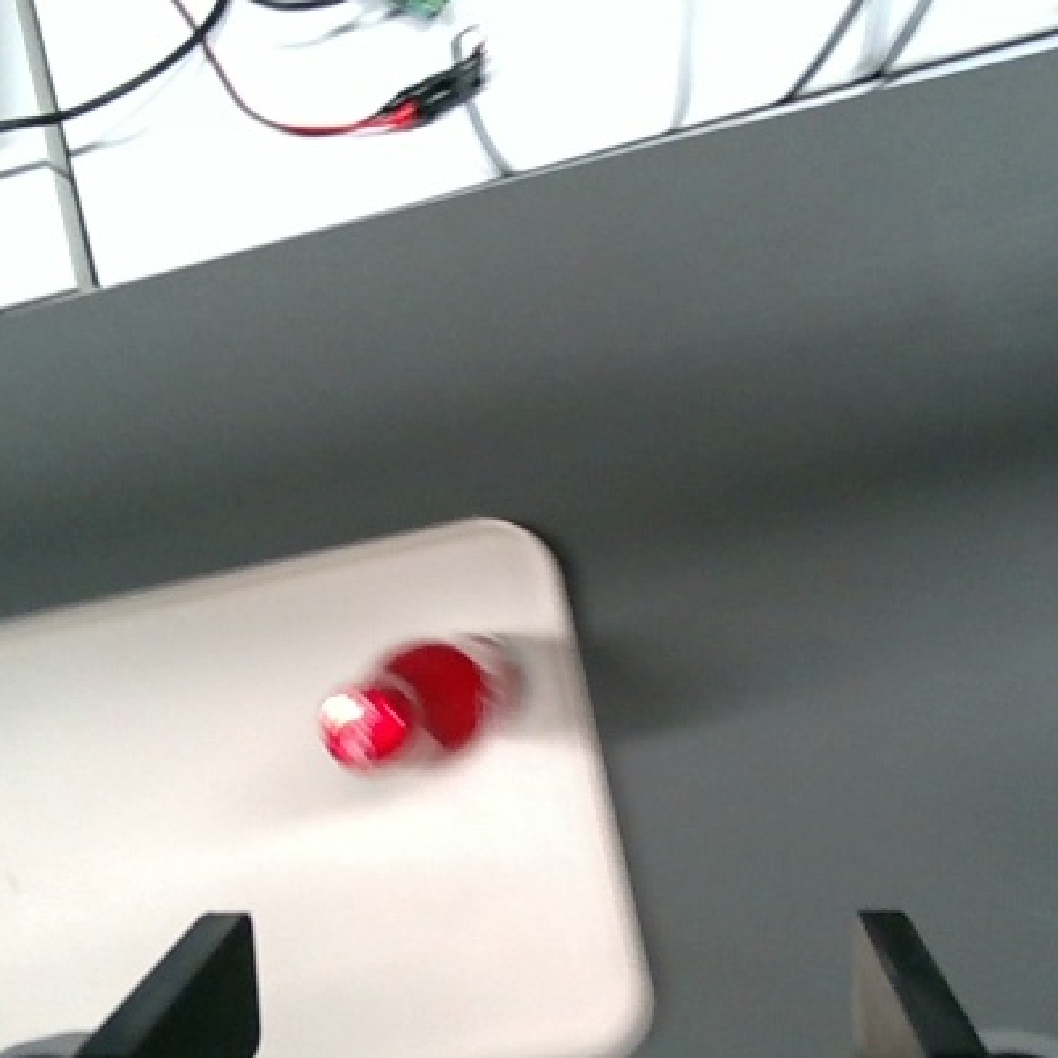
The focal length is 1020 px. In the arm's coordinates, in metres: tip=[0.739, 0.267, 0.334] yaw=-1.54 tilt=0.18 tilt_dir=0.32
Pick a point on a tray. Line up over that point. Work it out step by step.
Tray: at (96, 845)
Going straight down, the gripper lands at: (631, 725)
Gap right in the image ≈ -0.269 m
Gap up in the image ≈ -0.057 m
Image right, in the arm's axes = (cos(yaw), sin(yaw)) = (cos(-1.54), sin(-1.54)) = (0.031, -1.000)
Image up, in the arm's axes = (-sin(yaw), cos(yaw)) = (1.000, 0.031)
Move = gap right * image right + gap up * image up = -0.269 * (0.031, -1.000) + (-0.057) * (1.000, 0.031) = (-0.065, 0.267) m
New position = tip + move = (0.739, 0.267) + (-0.065, 0.267) = (0.674, 0.534) m
Length of the move = sqrt((-0.065)^2 + 0.267^2) = 0.275 m
Lined up to begin with (within 0.02 m)? 0.275 >= 0.02, so no
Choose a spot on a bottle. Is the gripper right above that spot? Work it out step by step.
Bottle: at (412, 705)
Going straight down, the gripper lands at: (631, 725)
Gap right in the image ≈ -0.083 m
Gap up in the image ≈ 0.018 m
Image right, in the arm's axes = (cos(yaw), sin(yaw)) = (cos(-1.54), sin(-1.54)) = (0.031, -1.000)
Image up, in the arm's axes = (-sin(yaw), cos(yaw)) = (1.000, 0.031)
Move = gap right * image right + gap up * image up = -0.083 * (0.031, -1.000) + 0.018 * (1.000, 0.031) = (0.015, 0.084) m
New position = tip + move = (0.739, 0.267) + (0.015, 0.084) = (0.754, 0.351) m
Length of the move = sqrt(0.015^2 + 0.084^2) = 0.085 m
Lined up (within 0.02 m)? 0.085 >= 0.02, so no
